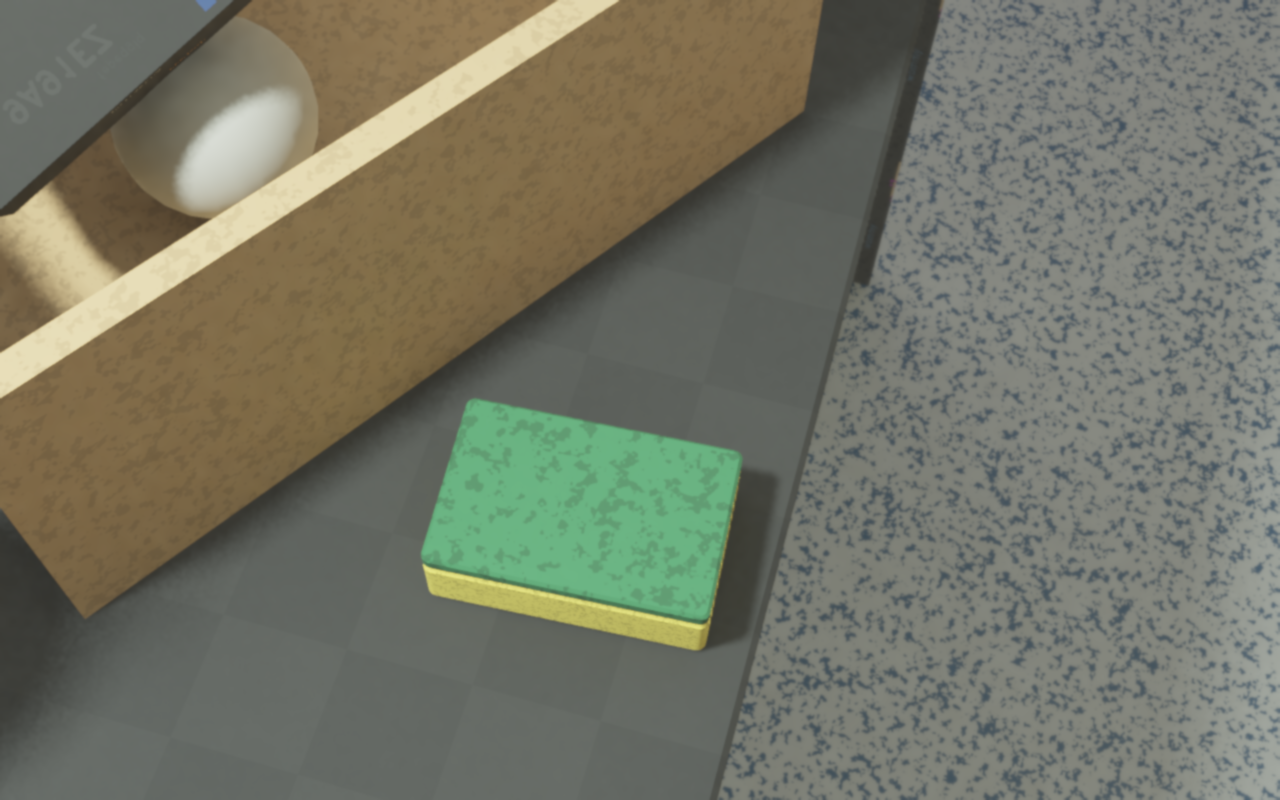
Q1. How far away from the viewer does the sponge located at (583, 523) sit in cm? Format: JSON
A1. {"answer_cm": 47.9}

Q2. I'd like to know the distance between the surface at (978, 582) and the ball located at (221, 123). Report lengths in cm. Format: JSON
A2. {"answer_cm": 109.4}

Q3. Compute the depth of the surface at (194, 515) in camera coordinates. Report lengths in cm. Format: JSON
A3. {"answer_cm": 49.3}

Q4. Which one is more distant from the lens: the surface at (372, 293) or the surface at (162, 208)? Format: JSON
A4. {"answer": "surface at (162, 208)"}

Q5. does the camera sit more than 100 cm from the ball located at (221, 123)
Format: JSON
A5. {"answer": false}

Q6. What is the distance between the camera and the surface at (453, 60) in cm? Format: JSON
A6. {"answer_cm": 59.4}

Q7. Compute the depth of the surface at (138, 136) in camera coordinates. Report lengths in cm. Format: JSON
A7. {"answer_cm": 51.2}

Q8. The surface at (978, 582) or the surface at (323, 403), which one's closer? Format: JSON
A8. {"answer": "surface at (323, 403)"}

